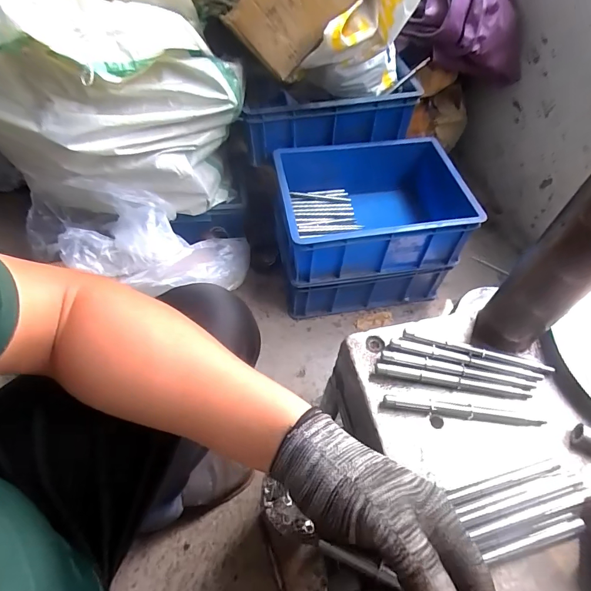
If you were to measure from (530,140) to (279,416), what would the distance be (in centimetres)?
120.3

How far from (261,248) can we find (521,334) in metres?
0.74

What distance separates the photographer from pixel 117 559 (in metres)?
0.42

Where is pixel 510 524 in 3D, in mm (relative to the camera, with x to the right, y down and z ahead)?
(184, 196, 338)

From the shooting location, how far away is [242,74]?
81.7cm

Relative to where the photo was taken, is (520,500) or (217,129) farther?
(217,129)

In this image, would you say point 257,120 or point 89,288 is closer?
point 89,288

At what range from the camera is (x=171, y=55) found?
0.70 m

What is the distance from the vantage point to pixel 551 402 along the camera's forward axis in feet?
1.36

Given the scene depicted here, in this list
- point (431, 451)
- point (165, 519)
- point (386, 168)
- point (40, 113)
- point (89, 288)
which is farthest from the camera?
point (386, 168)

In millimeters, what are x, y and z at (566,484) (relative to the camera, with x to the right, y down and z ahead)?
(244, 171, 356)

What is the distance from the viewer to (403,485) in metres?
0.25

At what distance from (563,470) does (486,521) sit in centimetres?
9.9

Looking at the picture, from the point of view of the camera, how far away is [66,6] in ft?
2.18

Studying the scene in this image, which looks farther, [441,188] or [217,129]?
[441,188]

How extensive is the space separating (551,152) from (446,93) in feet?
1.15

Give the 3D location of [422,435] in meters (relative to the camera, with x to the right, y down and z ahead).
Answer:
(0.127, 0.140, 0.395)

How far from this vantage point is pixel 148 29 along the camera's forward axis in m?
0.68

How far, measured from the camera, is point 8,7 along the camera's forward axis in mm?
577

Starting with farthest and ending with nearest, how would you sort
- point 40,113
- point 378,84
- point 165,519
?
point 378,84
point 40,113
point 165,519

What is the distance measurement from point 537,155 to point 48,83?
1.24 m

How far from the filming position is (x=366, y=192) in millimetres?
1027

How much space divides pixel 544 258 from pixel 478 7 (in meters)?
0.75
